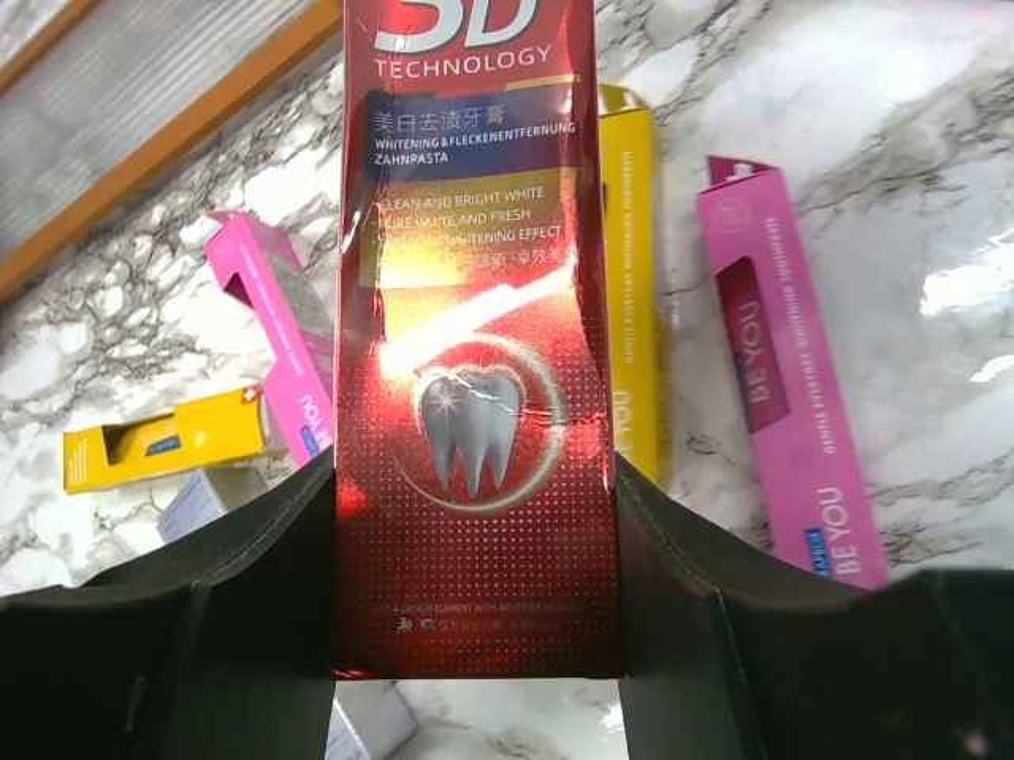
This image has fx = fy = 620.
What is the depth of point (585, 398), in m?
0.120
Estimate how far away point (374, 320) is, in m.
0.126
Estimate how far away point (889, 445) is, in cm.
23.6
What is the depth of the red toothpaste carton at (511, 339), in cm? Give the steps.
Actual size ≈ 5.3 cm
Edge pixels: (339, 339), (606, 339)
Size in pixels = 606 - 339 = 267 px
Distance = focal length * actual size / size in pixels = 620 * 5.3 / 267 = 12.3 cm
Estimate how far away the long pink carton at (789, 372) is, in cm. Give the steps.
Actual size ≈ 3.6 cm
Edge pixels: (739, 385), (833, 362)
Size in pixels = sqrt((833 - 739)^2 + (385 - 362)^2) = 97 px
Distance = focal length * actual size / size in pixels = 620 * 3.6 / 97 = 23.0 cm
